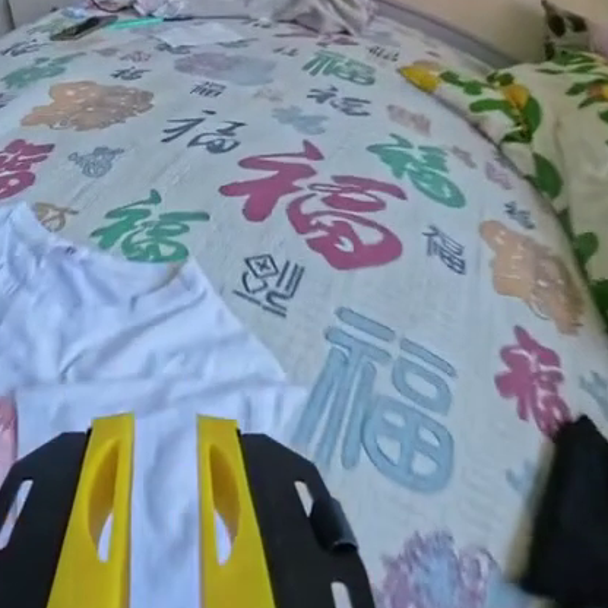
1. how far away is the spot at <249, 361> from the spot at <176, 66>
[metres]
Approximately 0.538 m.
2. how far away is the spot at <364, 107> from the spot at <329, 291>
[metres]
Approximately 0.398 m.
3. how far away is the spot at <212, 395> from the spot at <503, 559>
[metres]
Approximately 0.241 m.
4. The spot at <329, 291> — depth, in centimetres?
Around 34.1 cm.
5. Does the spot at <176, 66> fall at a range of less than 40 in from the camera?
yep
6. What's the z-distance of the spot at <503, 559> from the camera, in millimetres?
Approximately 251 mm.
